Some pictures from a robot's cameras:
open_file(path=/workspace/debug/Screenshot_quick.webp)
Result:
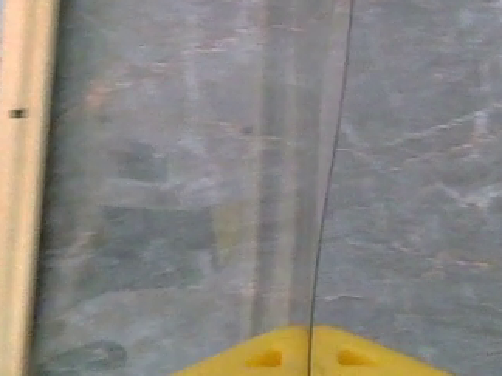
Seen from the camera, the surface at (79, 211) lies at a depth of 331 millimetres.
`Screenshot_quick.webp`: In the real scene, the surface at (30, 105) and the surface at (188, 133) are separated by 87 millimetres, point to point.
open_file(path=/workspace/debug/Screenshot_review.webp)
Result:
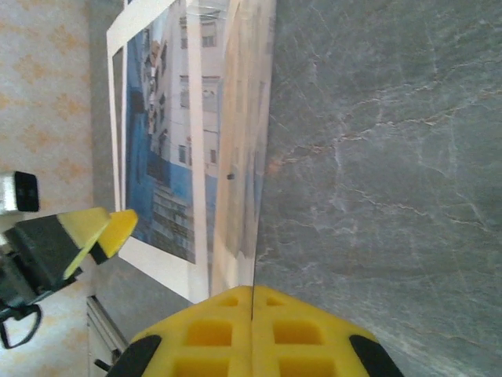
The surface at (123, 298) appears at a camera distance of 562 millimetres.
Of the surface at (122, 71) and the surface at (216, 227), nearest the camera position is the surface at (216, 227).
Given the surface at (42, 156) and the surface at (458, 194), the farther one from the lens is the surface at (42, 156).
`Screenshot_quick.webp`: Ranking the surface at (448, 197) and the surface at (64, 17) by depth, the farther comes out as the surface at (64, 17).
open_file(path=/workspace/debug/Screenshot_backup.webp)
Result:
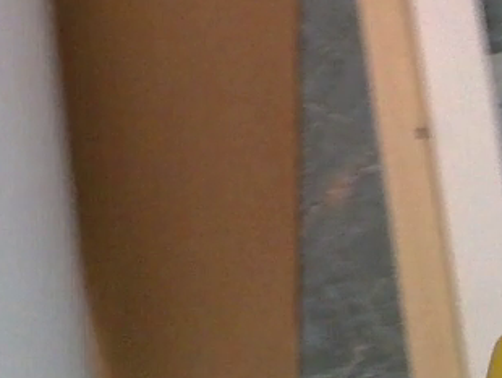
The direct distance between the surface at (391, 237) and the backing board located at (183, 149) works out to 128 millimetres.
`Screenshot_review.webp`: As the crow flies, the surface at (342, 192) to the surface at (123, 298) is 507 millimetres.
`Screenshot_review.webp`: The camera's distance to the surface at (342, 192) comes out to 209 millimetres.
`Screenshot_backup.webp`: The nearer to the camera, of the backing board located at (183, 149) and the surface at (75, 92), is the backing board located at (183, 149).
